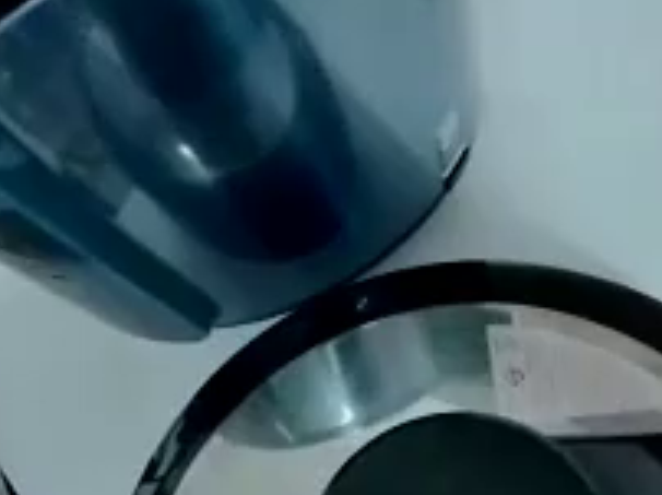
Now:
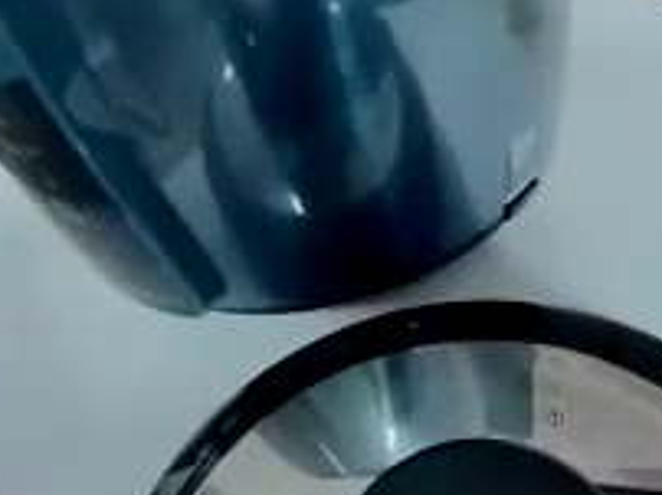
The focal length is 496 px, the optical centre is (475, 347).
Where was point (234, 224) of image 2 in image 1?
[216, 263]
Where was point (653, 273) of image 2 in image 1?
[590, 212]
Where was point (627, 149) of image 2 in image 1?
[551, 90]
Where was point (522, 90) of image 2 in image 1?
[438, 84]
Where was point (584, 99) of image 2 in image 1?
[503, 44]
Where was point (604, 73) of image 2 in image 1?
[519, 11]
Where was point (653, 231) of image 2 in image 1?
[585, 170]
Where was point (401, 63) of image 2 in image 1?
[326, 105]
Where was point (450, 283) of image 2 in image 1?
[411, 258]
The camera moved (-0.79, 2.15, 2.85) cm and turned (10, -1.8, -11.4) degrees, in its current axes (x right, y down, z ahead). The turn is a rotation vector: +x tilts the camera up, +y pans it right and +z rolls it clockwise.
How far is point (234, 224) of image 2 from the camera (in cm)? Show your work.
In image 1: (216, 263)
Lens distortion: too large to triangulate
Depth by eye ≈ 14.3 cm
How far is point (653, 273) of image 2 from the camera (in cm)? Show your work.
In image 1: (590, 212)
Lens distortion: small
With the camera's turn undone = (590, 212) rotated by (-10, 1.8, 11.4) degrees = (619, 326)
Disparity in y = 326 - 273 = 53 px
Pixels from centre = 326 - 347 = -21 px
Depth = (focal length * move down - pixels from centre * move ahead) / disparity = (496 * 2.15 - (-21) * 2.85) / 53 = (1066.4 - (-59.85)) / 53 = 1126.25 / 53 = 21.2 cm
